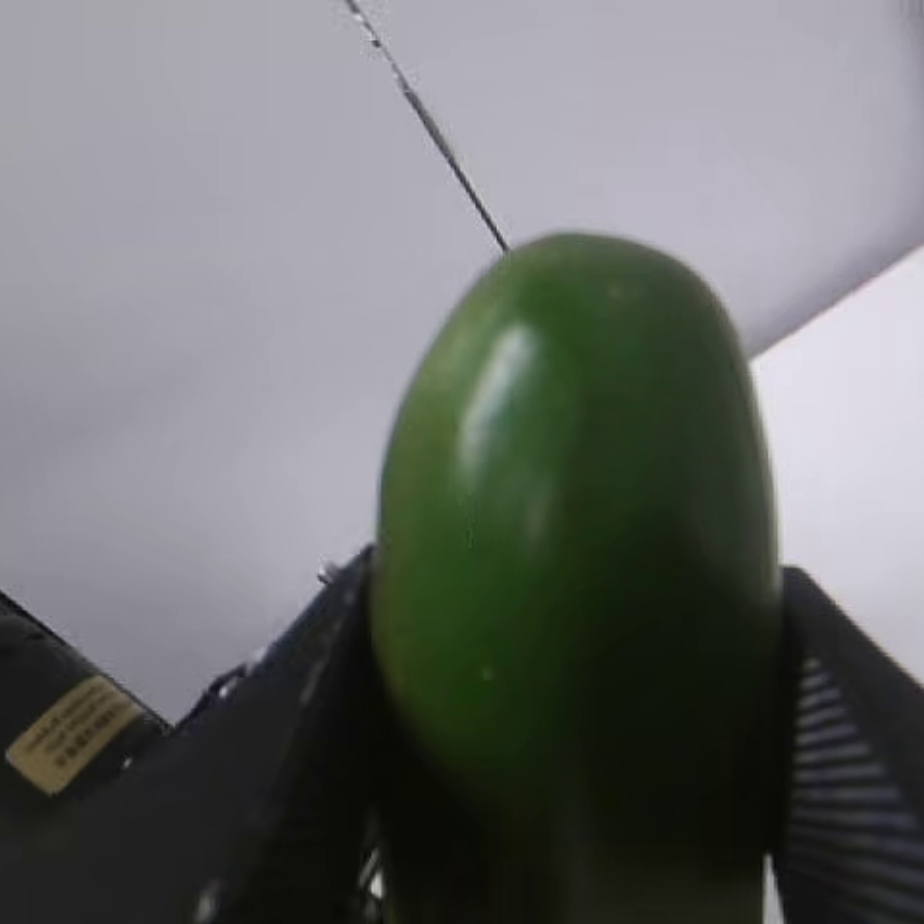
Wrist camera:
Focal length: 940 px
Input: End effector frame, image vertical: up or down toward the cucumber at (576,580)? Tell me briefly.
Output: Up, in its own frame.
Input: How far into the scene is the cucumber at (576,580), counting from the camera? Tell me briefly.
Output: Estimated at 8.6 cm.
